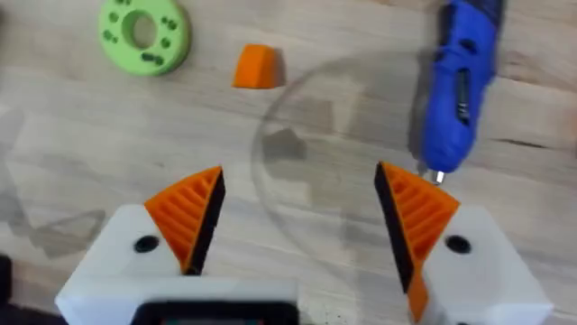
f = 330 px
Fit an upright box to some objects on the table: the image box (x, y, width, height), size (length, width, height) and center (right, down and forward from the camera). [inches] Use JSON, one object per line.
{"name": "orange plastic block", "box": [233, 44, 46, 44], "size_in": [1.4, 1.0, 3.4], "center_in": [-1.0, -3.4, 11.9]}

